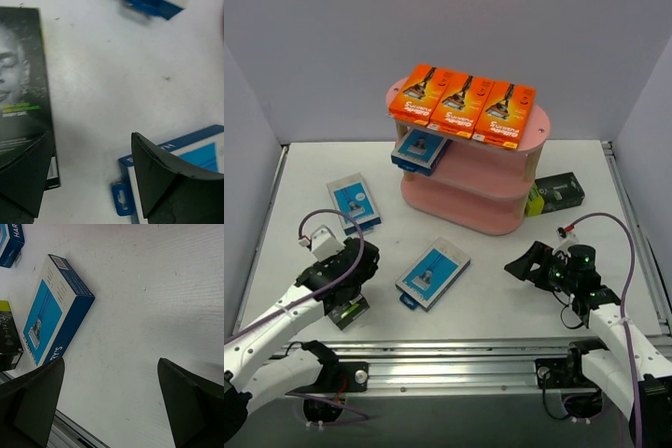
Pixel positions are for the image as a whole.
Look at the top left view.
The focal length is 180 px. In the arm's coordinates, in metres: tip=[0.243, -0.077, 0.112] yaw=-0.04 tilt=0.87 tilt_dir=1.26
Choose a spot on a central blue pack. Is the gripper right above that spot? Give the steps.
Central blue pack: pixel (198, 153)
Spot straight below the gripper: (73, 122)
Gap right in the image ~ 0.179 m
Gap up in the image ~ -0.046 m
Image right, in the arm's axes = (cos(yaw), sin(yaw)) = (cos(-0.04), sin(-0.04)) = (0.999, -0.040)
Image up, in the arm's axes = (-sin(yaw), cos(yaw)) = (0.040, 0.999)
Move = gap right * image right + gap up * image up = 0.179 * (0.999, -0.040) + (-0.046) * (0.040, 0.999) = (0.177, -0.053) m
Target = tip + move = (0.243, -0.077) + (0.177, -0.053) = (0.420, -0.130) m
Distance to move = sqrt(0.177**2 + (-0.053)**2) = 0.185 m
Lined up (within 0.02 m)? 0.185 >= 0.02, so no
